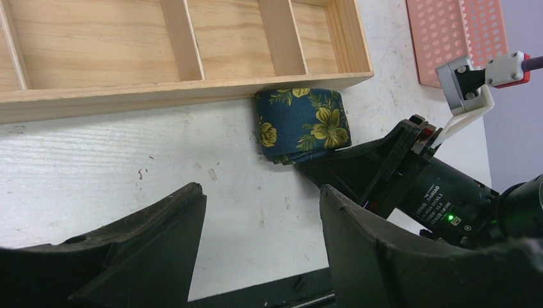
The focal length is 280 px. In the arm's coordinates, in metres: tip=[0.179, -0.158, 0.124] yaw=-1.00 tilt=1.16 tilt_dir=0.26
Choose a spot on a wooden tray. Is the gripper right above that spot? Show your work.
Wooden tray: pixel (100, 56)
Spot straight below the gripper: (190, 195)
Gap right in the image ≈ -0.079 m
Gap up in the image ≈ 0.106 m
Image right, in the arm's axes = (cos(yaw), sin(yaw)) = (cos(-1.00), sin(-1.00)) = (0.540, -0.841)
Image up, in the arm's axes = (-sin(yaw), cos(yaw)) = (0.841, 0.540)
Move = gap right * image right + gap up * image up = -0.079 * (0.540, -0.841) + 0.106 * (0.841, 0.540) = (0.046, 0.124) m
New position = tip + move = (0.179, -0.158) + (0.046, 0.124) = (0.225, -0.034) m
Distance to move = sqrt(0.046^2 + 0.124^2) = 0.132 m
Lined up (within 0.02 m)? 0.132 >= 0.02, so no
